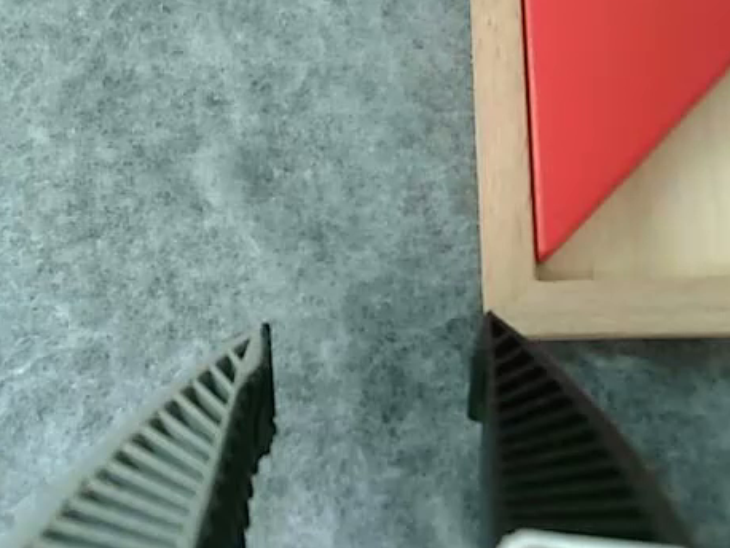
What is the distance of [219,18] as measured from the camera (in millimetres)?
165

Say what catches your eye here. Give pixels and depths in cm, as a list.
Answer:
- red triangle [620, 50]: 13.6 cm

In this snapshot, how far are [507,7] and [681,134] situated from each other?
1.65 inches

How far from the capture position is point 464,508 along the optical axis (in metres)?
0.140

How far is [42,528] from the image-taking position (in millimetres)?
84

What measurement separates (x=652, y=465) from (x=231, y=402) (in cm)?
8.0

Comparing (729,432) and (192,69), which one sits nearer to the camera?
(729,432)

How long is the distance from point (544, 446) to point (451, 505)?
0.056 meters

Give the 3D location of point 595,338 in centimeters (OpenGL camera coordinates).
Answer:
(4.3, -1.2, -13.6)

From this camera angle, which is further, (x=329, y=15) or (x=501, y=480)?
(x=329, y=15)

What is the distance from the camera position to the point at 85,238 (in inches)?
6.43

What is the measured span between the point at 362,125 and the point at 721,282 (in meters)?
0.077

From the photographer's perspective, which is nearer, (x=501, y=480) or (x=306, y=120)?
(x=501, y=480)

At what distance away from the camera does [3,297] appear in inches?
6.50

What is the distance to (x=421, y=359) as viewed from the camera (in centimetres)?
14.6

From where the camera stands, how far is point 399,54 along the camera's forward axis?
0.156 metres

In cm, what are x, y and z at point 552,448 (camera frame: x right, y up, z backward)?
(2.3, -2.1, -9.0)

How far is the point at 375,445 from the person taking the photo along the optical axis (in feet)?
0.474
